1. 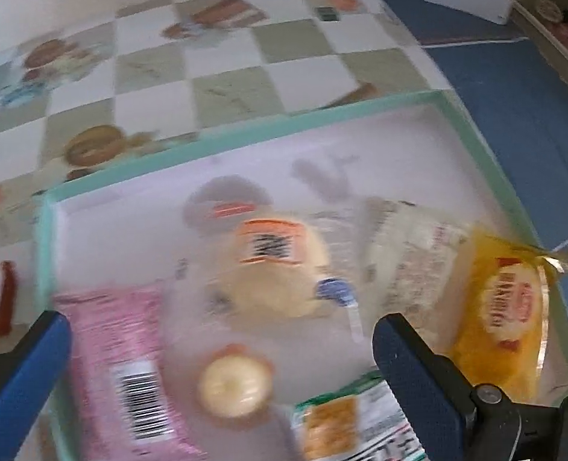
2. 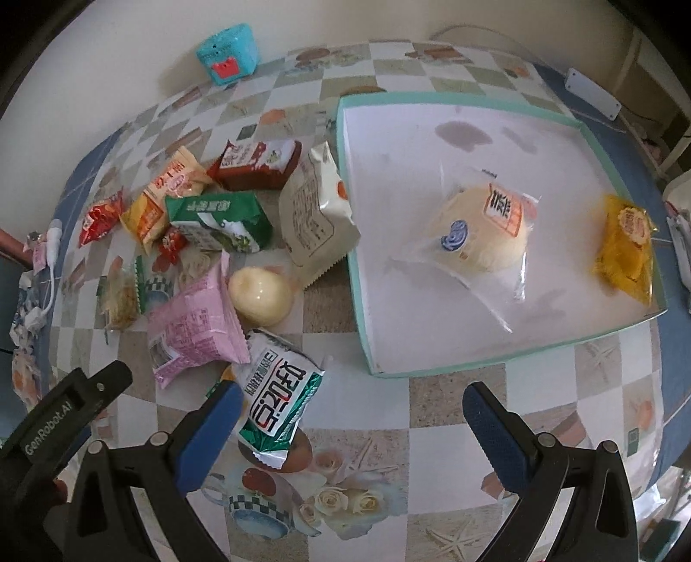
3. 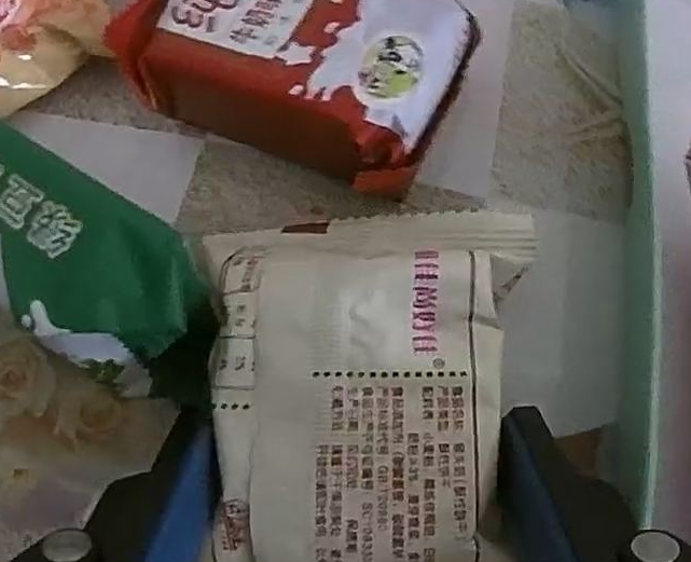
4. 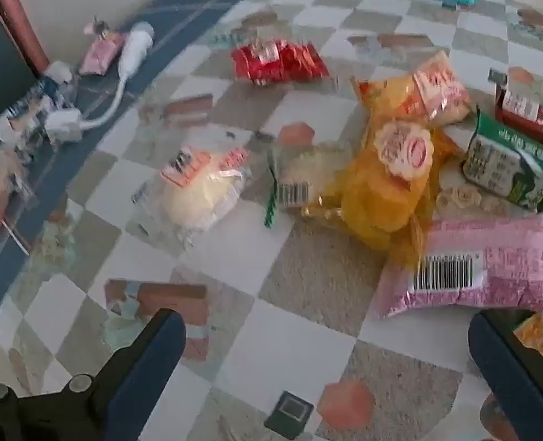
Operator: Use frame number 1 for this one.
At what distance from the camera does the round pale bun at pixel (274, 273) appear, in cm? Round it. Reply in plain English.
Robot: I'd say 17 centimetres.
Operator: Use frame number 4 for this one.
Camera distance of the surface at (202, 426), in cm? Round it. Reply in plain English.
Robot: It's roughly 17 centimetres from the lens.
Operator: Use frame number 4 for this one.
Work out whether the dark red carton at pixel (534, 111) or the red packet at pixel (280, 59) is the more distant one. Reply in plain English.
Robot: The red packet is deeper.
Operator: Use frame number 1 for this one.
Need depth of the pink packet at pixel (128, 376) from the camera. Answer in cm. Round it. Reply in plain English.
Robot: I'd say 15 centimetres.
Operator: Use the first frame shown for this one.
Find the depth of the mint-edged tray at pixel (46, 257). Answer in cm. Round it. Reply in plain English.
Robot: That's 19 centimetres.
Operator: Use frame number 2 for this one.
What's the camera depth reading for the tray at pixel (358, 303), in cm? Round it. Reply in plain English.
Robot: Estimated at 14 centimetres.
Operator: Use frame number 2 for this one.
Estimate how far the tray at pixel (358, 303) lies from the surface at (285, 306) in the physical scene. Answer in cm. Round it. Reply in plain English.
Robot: Estimated: 5 centimetres.
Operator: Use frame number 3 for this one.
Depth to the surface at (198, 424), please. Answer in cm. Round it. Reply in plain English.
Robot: The camera is 11 centimetres from the surface at (198, 424).
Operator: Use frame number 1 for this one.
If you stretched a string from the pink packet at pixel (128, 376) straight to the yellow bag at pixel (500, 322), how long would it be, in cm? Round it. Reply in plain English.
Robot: It comes to 18 centimetres.
